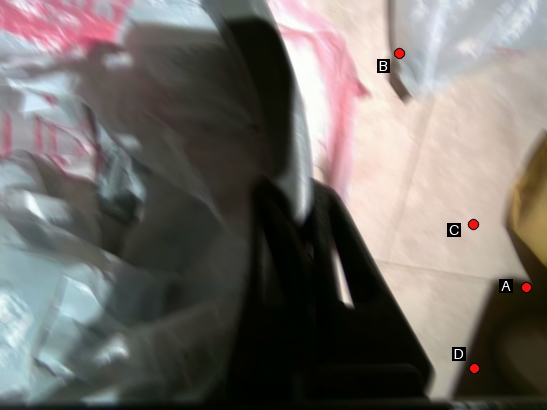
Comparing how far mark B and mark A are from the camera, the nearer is mark B.
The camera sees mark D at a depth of 54 cm.
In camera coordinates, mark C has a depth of 48 cm.
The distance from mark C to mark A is 14 cm.
